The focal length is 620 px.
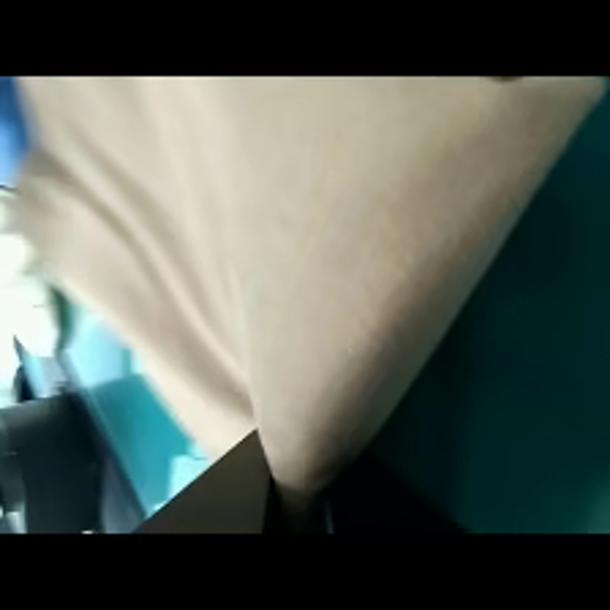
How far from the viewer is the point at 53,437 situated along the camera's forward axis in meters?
0.57

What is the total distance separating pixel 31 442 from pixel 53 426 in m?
0.02

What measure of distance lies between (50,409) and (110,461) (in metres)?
0.09

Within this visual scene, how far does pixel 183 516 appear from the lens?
4.28 inches

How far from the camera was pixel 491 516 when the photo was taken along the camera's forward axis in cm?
16.9

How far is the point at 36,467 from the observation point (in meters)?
0.56

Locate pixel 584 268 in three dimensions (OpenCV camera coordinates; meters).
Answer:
(0.068, -0.015, 0.133)

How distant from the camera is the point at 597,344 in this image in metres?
0.14

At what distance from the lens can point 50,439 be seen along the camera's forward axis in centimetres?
57.3

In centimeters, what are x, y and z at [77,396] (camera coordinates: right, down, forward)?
(-17.5, 5.4, 58.3)

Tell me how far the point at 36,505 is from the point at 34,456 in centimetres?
4.3

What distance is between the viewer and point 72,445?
1.901 ft

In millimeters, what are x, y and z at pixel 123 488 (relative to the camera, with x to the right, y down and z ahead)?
(-119, 127, 528)

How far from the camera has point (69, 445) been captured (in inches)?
22.77

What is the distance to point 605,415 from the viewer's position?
0.14m
